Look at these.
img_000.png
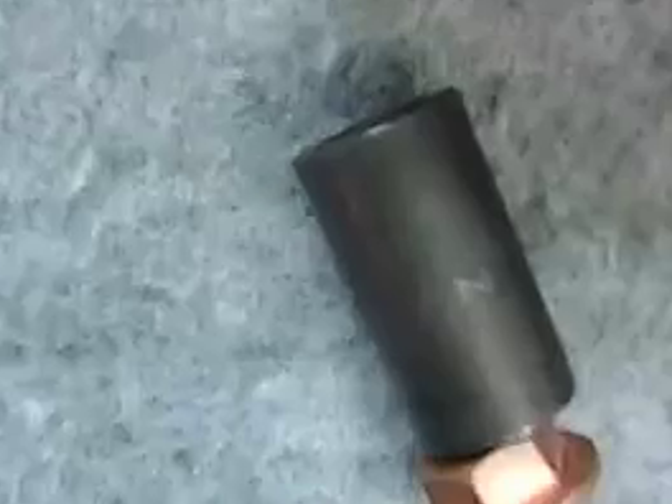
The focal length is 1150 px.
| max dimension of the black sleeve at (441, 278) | 1.4 inches |
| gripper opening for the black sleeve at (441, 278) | 0.7 inches |
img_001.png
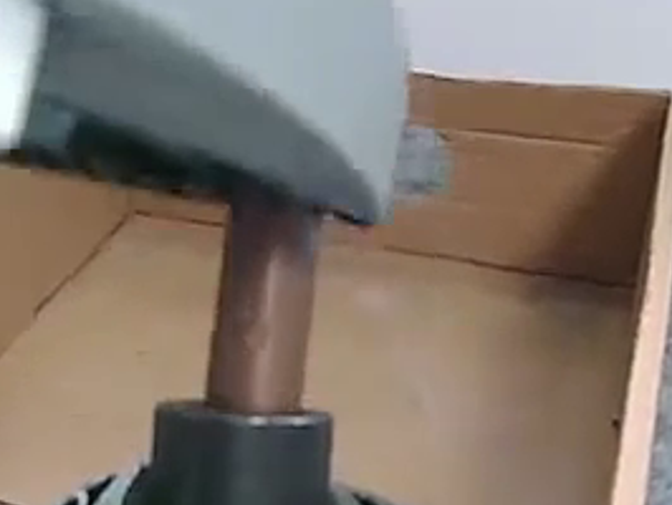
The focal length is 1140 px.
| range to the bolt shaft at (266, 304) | 4.6 inches |
